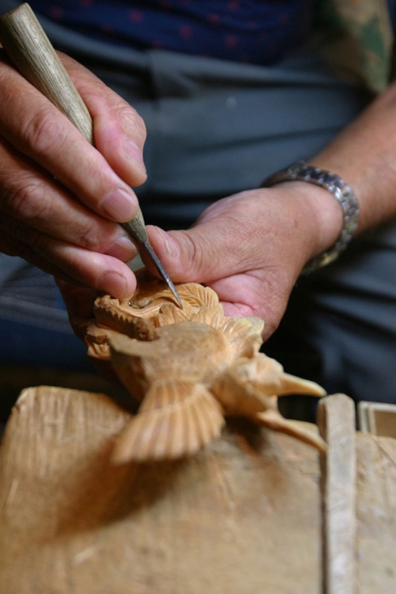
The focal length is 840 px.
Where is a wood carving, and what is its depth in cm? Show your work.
Pixel: (187, 369)
Opposite edges: (94, 322), (323, 441)
Apparent span = √((323 - 94)² + (441 - 322)²) = 258 px
Actual span ≈ 11.1 cm
Depth = focal length · actual span / apparent span = 840 · 11.1 / 258 = 36.1 cm
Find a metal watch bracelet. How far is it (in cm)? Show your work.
Pixel: (338, 194)
Opposite edges: (302, 161), (344, 248)
Apparent span = √((344 - 302)² + (248 - 161)²) = 97 px
Actual span ≈ 6.3 cm
Depth = focal length · actual span / apparent span = 840 · 6.3 / 97 = 54.6 cm
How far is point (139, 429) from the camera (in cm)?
32.2
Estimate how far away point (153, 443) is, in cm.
31.8
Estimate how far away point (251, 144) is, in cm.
59.5
